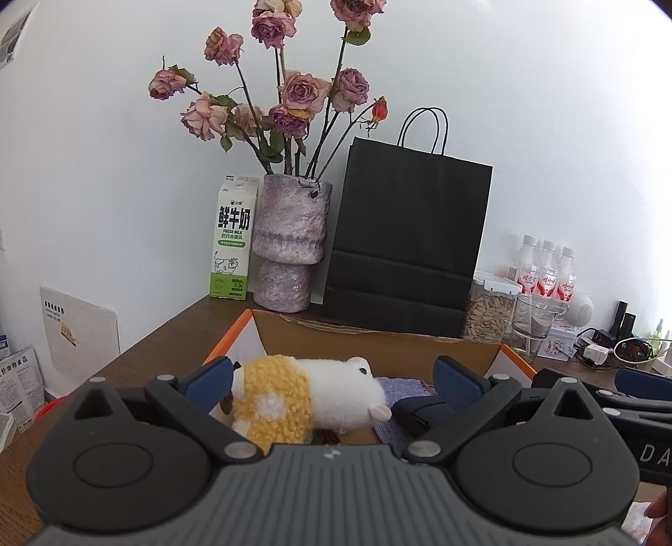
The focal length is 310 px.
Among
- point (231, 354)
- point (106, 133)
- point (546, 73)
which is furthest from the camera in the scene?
point (106, 133)

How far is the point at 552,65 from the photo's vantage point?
1.614 ft

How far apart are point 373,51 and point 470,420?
27.65 inches

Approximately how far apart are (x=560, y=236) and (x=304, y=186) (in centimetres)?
58.8

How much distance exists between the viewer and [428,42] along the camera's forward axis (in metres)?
0.518

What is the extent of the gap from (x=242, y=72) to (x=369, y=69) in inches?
10.98

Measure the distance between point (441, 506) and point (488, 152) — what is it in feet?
2.245

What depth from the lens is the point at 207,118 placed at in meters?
0.388

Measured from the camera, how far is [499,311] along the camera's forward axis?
0.534 m

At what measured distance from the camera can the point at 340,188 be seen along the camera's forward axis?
0.595 meters

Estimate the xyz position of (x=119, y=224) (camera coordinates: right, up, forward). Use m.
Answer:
(-0.554, 0.145, 0.665)

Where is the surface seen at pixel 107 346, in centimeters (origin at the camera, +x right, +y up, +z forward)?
(-67.8, -19.7, 75.0)

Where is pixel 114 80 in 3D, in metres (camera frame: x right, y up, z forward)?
(-0.606, 0.557, 0.572)

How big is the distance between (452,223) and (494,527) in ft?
1.708

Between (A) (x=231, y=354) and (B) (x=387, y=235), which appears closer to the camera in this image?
(A) (x=231, y=354)

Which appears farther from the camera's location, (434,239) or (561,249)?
(561,249)

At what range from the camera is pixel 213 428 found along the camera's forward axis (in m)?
0.066

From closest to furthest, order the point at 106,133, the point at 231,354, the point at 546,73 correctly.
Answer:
1. the point at 231,354
2. the point at 546,73
3. the point at 106,133

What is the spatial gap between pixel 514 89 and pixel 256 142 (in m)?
0.579

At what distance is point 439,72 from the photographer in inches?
21.02

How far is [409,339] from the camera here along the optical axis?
1.189 ft

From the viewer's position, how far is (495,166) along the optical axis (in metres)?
0.572

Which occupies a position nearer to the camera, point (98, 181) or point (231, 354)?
point (231, 354)
